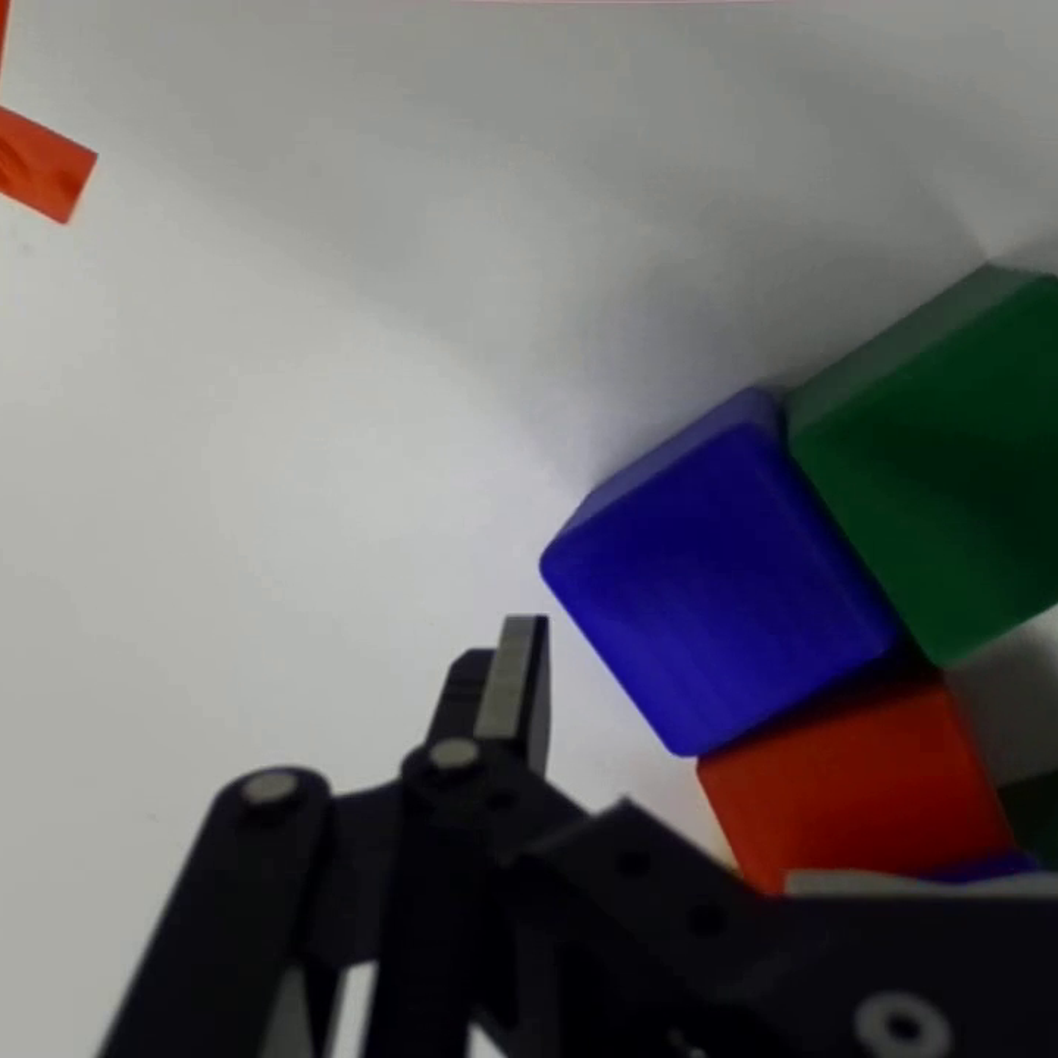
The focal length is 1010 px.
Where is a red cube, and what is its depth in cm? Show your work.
Pixel: (857, 778)
Edges: (732, 849), (978, 756)
Span in the image = √((978 - 732)² + (849 - 756)²) = 263 px
Real span ≈ 4.9 cm
Distance = focal length × real span / span in the image = 1010 × 4.9 / 263 = 18.8 cm
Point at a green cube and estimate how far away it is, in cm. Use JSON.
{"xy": [1004, 469], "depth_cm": 16.7}
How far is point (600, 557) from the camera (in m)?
0.182
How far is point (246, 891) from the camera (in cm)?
9.1
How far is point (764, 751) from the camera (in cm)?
18.7
